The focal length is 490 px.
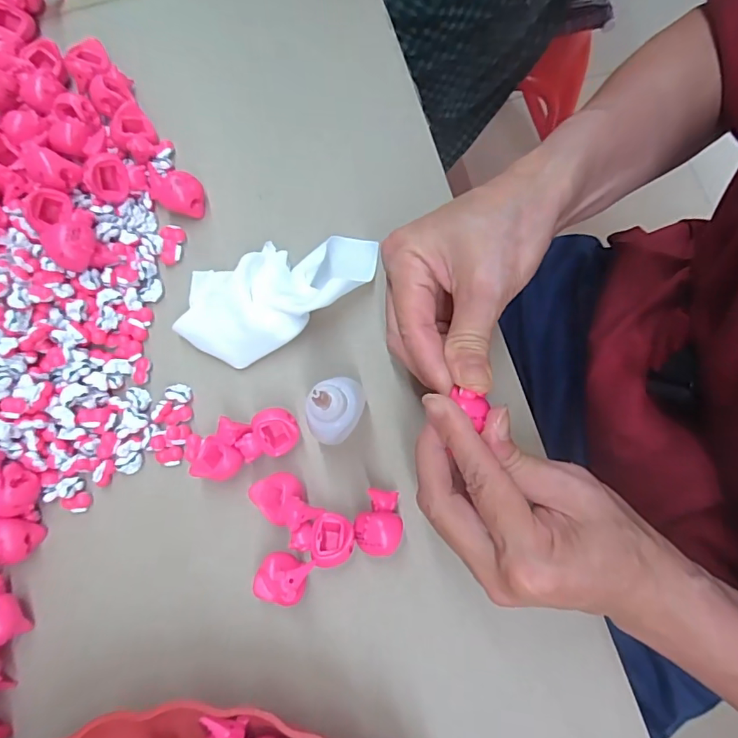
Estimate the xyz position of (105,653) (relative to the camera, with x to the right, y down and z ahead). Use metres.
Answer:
(-0.136, 0.147, 0.255)

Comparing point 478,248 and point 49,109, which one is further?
point 49,109

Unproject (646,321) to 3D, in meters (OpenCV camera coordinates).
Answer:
(0.193, -0.033, 0.343)

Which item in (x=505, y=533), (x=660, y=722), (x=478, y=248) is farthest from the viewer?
(x=660, y=722)

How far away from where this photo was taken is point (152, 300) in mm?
289

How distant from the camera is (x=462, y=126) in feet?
2.29

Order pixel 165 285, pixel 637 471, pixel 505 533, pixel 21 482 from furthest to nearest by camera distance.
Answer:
pixel 637 471
pixel 165 285
pixel 21 482
pixel 505 533

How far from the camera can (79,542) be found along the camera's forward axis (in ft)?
0.88

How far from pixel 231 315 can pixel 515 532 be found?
0.18 m

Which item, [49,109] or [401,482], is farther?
[49,109]

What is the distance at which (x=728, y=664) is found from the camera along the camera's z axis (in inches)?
8.52

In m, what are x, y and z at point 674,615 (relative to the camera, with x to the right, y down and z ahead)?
(0.132, 0.107, 0.214)

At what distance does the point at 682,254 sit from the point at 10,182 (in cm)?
44.1

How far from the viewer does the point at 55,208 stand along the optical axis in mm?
278

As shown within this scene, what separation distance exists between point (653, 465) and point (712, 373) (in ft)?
0.27

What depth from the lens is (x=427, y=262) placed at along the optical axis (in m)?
0.23

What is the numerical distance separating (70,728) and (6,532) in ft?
0.34

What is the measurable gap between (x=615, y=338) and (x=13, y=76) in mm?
424

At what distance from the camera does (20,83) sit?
30.3cm

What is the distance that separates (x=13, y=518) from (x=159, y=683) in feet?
0.37

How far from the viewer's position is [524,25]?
54.9cm

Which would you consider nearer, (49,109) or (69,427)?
(69,427)

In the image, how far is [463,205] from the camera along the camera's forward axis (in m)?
0.23
